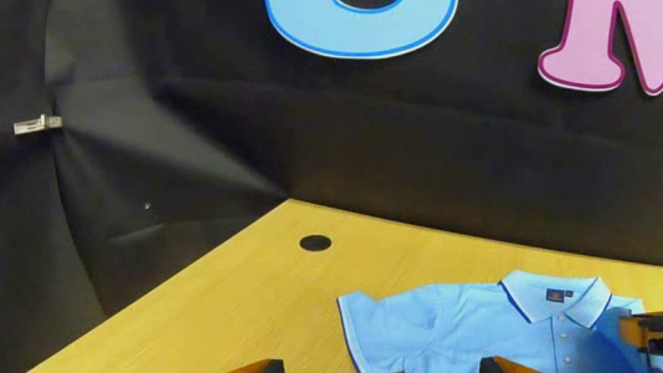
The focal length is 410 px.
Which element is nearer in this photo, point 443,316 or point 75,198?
point 443,316

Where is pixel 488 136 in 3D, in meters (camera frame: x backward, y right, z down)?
(-0.528, 0.222, -0.082)

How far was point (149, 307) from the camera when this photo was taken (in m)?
0.47

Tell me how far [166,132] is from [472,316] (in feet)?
2.07

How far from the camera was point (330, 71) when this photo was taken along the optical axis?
0.56 meters

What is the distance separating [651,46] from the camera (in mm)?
347

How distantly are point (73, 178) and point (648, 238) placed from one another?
3.349 ft

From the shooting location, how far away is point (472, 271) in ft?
1.83

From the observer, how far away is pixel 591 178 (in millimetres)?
490

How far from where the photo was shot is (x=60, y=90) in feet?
1.93

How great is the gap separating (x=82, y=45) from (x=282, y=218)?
0.54 meters

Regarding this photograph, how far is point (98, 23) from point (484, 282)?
2.761ft

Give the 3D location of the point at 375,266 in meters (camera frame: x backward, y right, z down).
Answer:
(-0.577, 0.064, 0.136)

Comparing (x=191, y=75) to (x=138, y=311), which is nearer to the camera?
(x=138, y=311)

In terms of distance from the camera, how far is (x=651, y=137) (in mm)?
407

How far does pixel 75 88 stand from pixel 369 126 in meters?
0.55

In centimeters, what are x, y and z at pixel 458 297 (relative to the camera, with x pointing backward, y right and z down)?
(-49.7, 16.9, 17.2)

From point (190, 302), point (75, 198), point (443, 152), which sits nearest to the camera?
point (190, 302)

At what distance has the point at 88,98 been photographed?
24.71 inches

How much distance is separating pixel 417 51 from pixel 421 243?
0.35 m

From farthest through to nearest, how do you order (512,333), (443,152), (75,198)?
1. (75,198)
2. (443,152)
3. (512,333)

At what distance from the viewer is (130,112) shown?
0.68 m

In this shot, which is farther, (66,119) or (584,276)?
(66,119)
